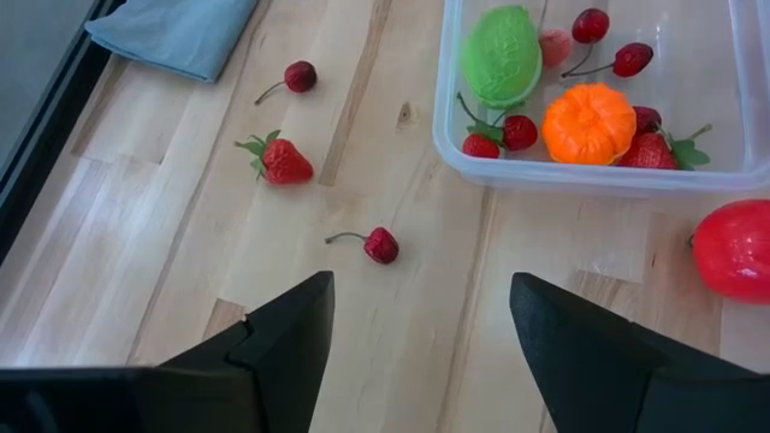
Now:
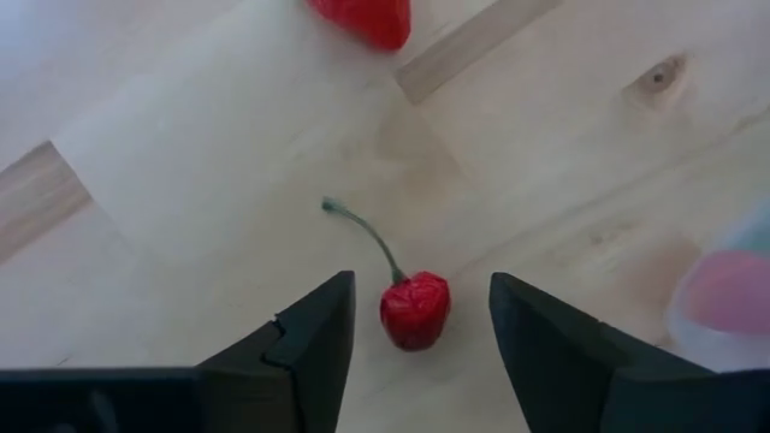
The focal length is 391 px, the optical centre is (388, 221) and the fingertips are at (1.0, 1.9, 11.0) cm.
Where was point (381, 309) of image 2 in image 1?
[367, 252]
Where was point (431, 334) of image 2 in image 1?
[393, 250]
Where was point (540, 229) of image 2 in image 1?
[407, 188]
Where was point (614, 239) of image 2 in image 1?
[435, 172]
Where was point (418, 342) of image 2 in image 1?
[389, 256]
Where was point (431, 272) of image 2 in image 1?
[377, 228]
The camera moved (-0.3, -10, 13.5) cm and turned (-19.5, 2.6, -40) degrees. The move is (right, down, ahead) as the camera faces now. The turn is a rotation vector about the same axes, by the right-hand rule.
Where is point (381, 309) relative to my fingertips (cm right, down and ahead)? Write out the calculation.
Match in image 1: (367, 252)
Lens distortion: small
With the camera's turn undone = (367, 252) rotated by (19.5, -2.6, 40) degrees = (380, 99)
Shift in y = 99 - 309 = -210 px
Pixels from centre = 99 - 221 = -122 px
Depth = (focal length * move down - pixels from centre * move ahead) / shift = (391 * (-10) - (-122) * 13.5) / (-210) = (-3910 - (-1647)) / (-210) = -2263 / (-210) = 10.8 cm
Right of the camera = (x - centre x) * depth / focal length = (381 - 388) * 10.8 / 391 = -0.2 cm
Down from the camera = (y - centre y) * depth / focal length = (309 - 221) * 10.8 / 391 = 2.4 cm
Offset = (right, down, depth) - fingertips = (-0.2, 2.4, 10.8) - (1.0, 1.9, 11.0) = (-1.2, 0.5, -0.2) cm
Would the fingertips close on that exact spot? yes
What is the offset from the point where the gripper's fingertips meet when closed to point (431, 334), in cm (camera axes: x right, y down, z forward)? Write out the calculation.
Match in image 1: (393, 250)
Lens distortion: small
With the camera's turn undone = (393, 250) rotated by (19.5, -2.6, 40) degrees = (402, 115)
Shift in y = 115 - 334 = -219 px
Pixels from centre = 115 - 221 = -106 px
Depth = (focal length * move down - pixels from centre * move ahead) / shift = (391 * (-10) - (-106) * 13.5) / (-219) = (-3910 - (-1431)) / (-219) = -2479 / (-219) = 11.3 cm
Right of the camera = (x - centre x) * depth / focal length = (431 - 388) * 11.3 / 391 = 1.2 cm
Down from the camera = (y - centre y) * depth / focal length = (334 - 221) * 11.3 / 391 = 3.3 cm
Offset = (right, down, depth) - fingertips = (1.2, 3.3, 11.3) - (1.0, 1.9, 11.0) = (0.2, 1.4, 0.3) cm
Would the fingertips close on that exact spot? maybe
